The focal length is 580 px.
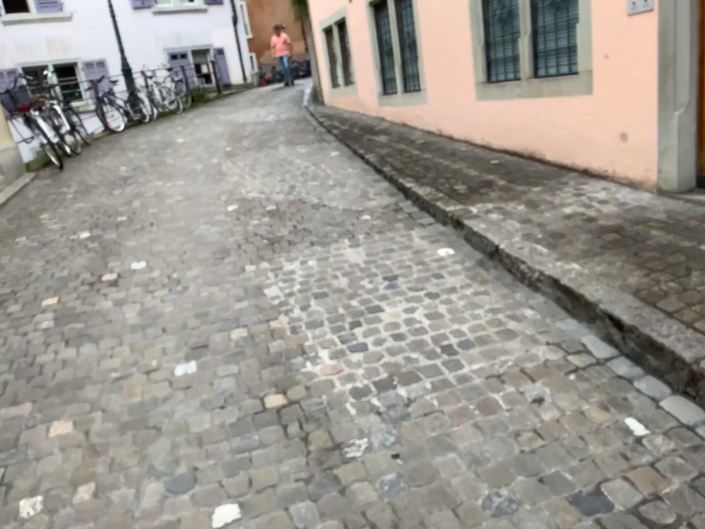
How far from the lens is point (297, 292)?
10.6 ft

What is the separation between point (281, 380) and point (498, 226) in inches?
69.2

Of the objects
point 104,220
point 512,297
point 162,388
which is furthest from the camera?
point 104,220

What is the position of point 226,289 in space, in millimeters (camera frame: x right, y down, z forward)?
(-700, 142, 3346)

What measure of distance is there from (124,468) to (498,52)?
431 cm

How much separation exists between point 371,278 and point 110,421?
1.58 m

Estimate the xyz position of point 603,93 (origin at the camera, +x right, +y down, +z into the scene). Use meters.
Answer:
(1.73, -1.16, 3.89)

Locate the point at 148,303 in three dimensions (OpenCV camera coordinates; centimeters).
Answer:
(-112, 22, 327)

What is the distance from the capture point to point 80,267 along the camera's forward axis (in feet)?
12.8

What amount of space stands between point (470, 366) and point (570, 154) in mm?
2624

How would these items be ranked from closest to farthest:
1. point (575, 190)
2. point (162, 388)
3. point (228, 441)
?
1. point (228, 441)
2. point (162, 388)
3. point (575, 190)

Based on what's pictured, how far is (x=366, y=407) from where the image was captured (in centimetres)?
221

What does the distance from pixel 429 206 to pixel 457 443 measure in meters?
2.58

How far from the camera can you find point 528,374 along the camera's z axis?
7.57 ft

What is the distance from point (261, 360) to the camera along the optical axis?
2602mm

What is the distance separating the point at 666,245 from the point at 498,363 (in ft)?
4.33

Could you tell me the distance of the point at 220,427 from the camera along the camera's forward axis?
86.6 inches

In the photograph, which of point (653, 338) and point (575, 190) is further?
point (575, 190)

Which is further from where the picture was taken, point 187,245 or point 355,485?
point 187,245

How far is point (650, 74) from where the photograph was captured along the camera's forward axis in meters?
3.48

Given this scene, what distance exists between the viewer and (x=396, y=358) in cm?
251

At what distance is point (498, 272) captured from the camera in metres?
3.21

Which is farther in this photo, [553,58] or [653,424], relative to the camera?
[553,58]
